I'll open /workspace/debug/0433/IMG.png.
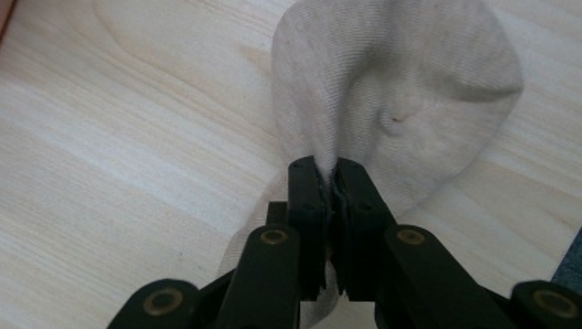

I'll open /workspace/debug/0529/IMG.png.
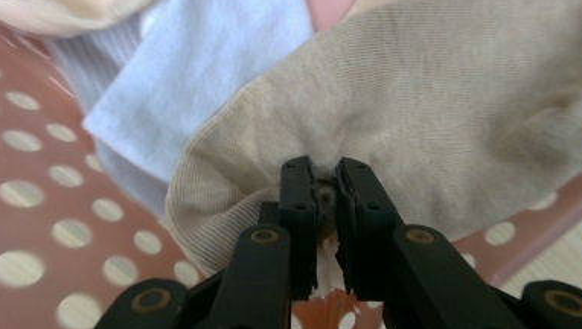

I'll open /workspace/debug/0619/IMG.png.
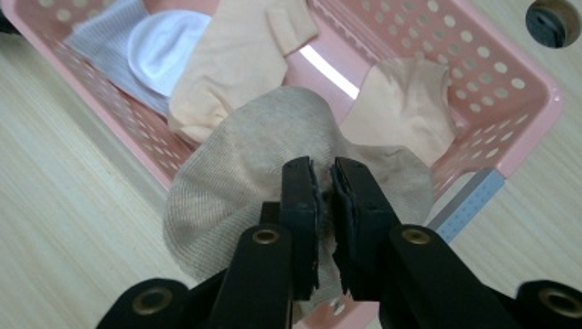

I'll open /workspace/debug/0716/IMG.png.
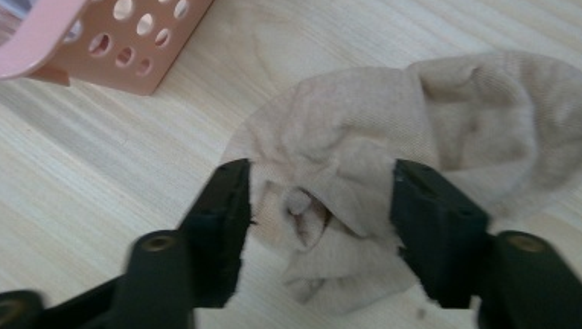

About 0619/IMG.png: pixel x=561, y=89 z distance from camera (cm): 28
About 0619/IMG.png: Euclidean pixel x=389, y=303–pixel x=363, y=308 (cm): 12
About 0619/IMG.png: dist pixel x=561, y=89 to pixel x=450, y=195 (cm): 16
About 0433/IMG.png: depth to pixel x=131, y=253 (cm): 14
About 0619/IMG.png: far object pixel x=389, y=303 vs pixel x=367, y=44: pixel x=367, y=44
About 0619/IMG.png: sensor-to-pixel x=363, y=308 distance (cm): 18
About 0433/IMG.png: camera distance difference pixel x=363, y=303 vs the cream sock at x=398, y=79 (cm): 3
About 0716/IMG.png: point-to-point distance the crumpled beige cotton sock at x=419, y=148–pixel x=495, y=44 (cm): 6
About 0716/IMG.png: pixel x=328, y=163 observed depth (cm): 15
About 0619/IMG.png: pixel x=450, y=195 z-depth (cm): 23
